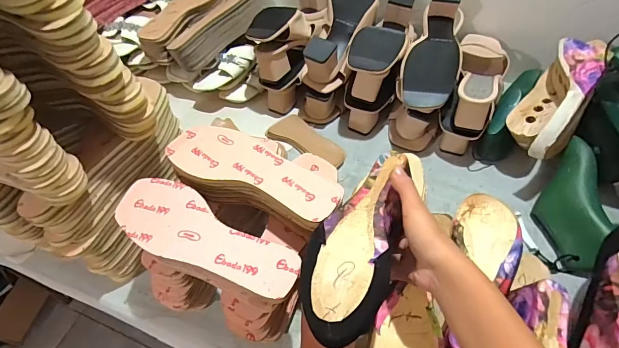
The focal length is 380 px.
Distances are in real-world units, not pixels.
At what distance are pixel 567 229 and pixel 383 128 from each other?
0.35 meters

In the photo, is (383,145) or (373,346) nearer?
(373,346)

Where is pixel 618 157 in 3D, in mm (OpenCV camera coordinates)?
(474, -25, 579)

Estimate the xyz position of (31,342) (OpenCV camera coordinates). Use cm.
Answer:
(-95.6, 58.2, 129.9)

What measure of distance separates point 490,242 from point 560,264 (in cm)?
17.3

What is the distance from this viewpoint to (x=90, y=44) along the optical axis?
38.1 cm

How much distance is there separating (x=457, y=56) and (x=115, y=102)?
52.1 centimetres

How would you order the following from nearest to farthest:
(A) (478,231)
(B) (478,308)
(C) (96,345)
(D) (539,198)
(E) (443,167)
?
(B) (478,308) → (A) (478,231) → (D) (539,198) → (E) (443,167) → (C) (96,345)

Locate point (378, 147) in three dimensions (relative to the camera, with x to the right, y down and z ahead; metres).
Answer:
(0.131, -0.051, 0.721)

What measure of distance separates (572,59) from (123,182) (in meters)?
0.70

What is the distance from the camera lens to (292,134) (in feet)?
2.44

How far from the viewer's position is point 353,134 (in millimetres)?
750

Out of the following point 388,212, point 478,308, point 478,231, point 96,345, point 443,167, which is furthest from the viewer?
point 96,345

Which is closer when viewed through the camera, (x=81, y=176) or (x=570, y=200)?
(x=81, y=176)

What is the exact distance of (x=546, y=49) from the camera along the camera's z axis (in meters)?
0.73

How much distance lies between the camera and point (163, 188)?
46.2 cm

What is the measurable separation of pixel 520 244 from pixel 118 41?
0.84 m

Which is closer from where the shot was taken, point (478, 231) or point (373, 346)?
point (373, 346)

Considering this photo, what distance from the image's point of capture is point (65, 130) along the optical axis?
1.733 ft

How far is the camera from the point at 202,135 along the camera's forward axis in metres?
0.51

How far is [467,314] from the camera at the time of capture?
31.0 centimetres

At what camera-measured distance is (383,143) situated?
725 mm

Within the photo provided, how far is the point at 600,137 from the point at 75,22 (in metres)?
0.73
